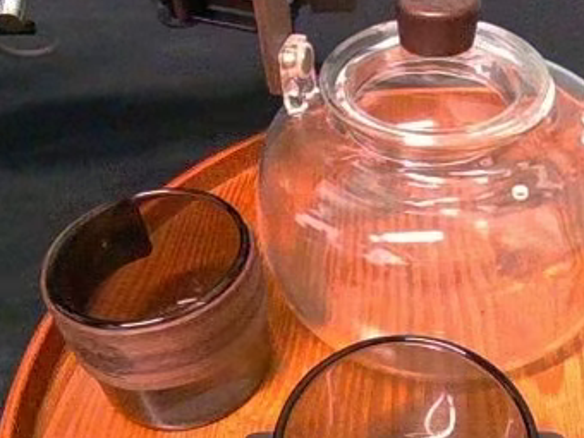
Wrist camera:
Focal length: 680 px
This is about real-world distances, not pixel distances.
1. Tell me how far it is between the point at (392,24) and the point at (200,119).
200 mm
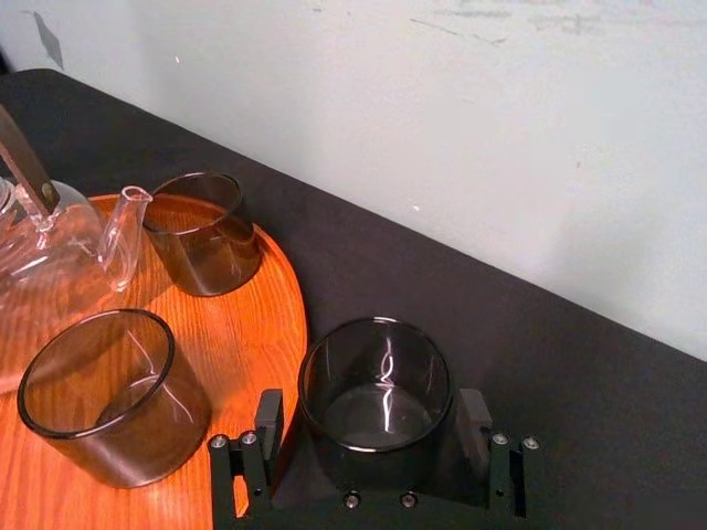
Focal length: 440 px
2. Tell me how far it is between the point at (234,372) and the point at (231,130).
299 mm
